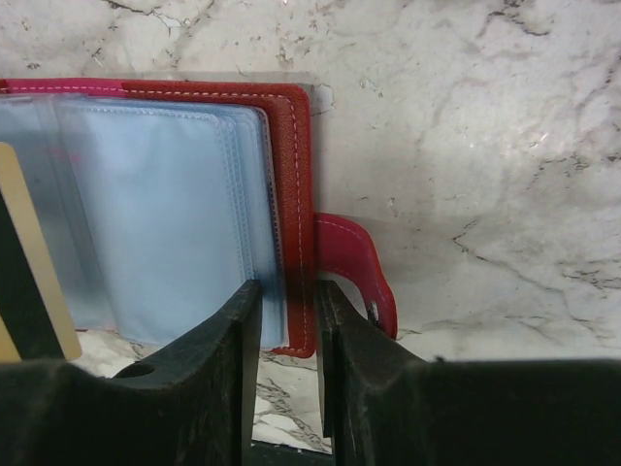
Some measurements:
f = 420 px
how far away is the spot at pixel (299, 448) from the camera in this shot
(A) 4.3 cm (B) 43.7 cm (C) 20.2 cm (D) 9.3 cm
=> (C)
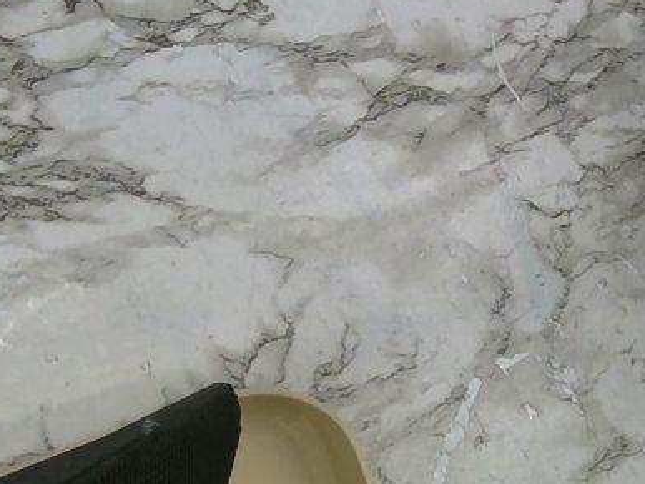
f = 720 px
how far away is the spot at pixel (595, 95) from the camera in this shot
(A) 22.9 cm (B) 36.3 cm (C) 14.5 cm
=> (B)
